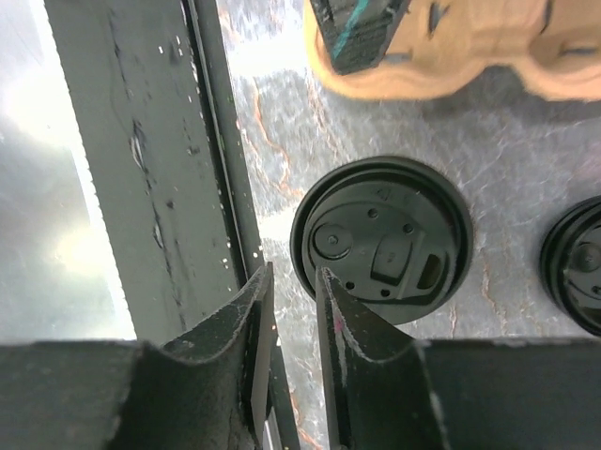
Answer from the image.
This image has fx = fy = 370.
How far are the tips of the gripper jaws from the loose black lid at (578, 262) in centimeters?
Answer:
The gap is 19.1 centimeters.
